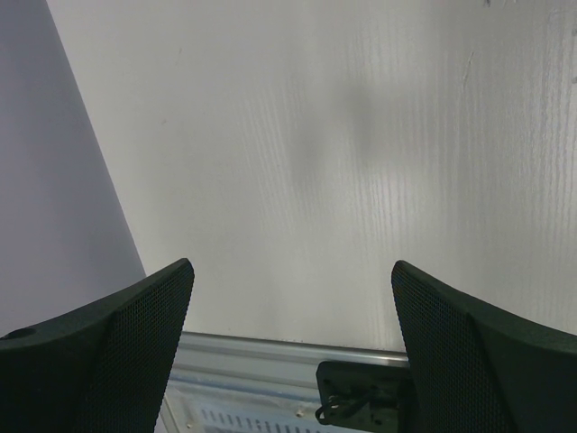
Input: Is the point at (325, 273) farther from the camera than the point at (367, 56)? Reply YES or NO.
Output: YES
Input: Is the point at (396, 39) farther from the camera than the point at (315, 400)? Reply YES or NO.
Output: NO
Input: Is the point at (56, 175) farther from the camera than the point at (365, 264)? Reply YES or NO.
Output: YES
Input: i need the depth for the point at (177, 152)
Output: Estimated at 0.275 m.
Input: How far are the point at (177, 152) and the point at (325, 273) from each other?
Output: I get 0.150 m.
